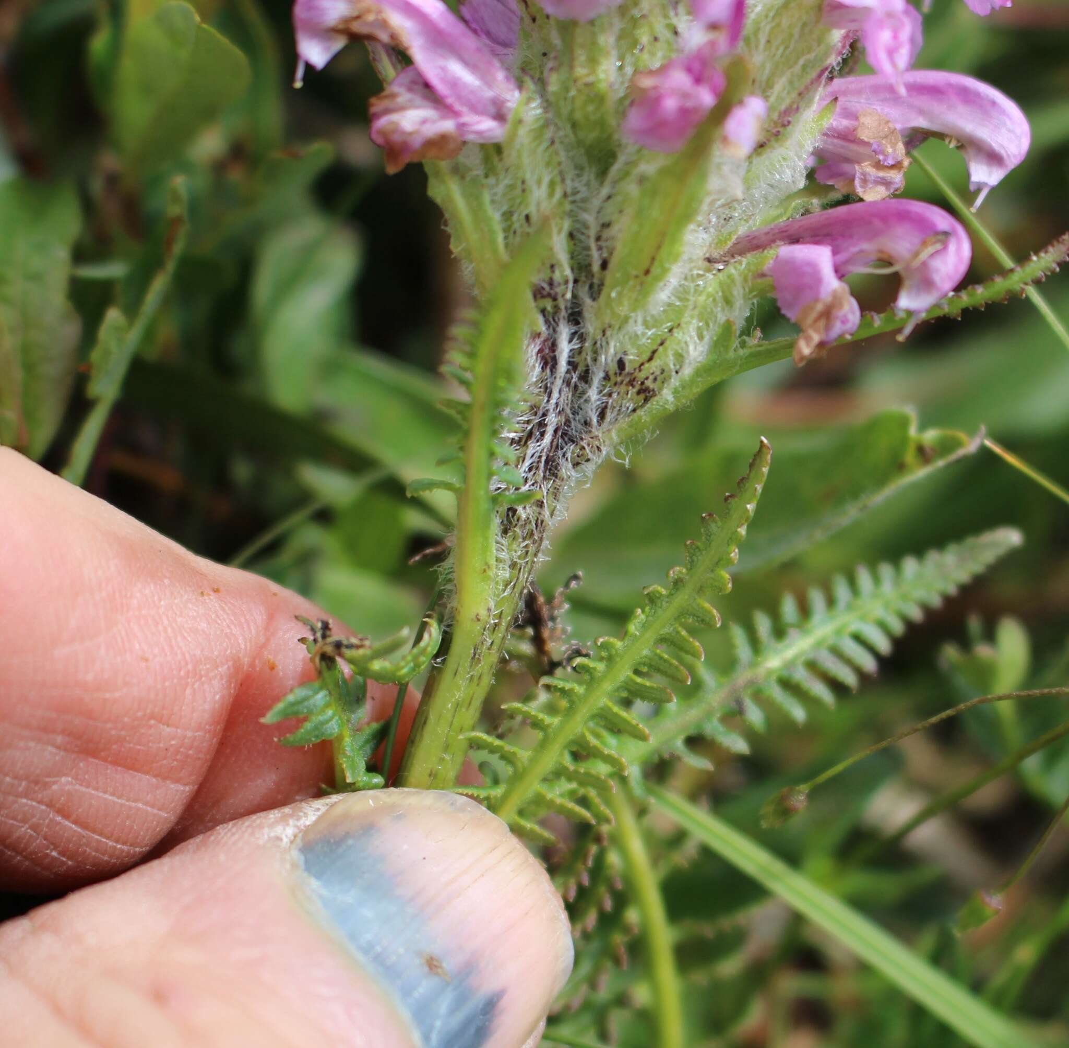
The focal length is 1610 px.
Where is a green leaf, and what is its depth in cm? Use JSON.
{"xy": [478, 525], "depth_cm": 9.8}
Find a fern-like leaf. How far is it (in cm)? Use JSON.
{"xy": [618, 681], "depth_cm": 10.4}
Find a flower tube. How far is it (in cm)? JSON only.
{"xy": [881, 241], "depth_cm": 9.7}
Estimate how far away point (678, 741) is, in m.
0.117
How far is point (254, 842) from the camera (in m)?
0.110
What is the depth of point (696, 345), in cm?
9.9
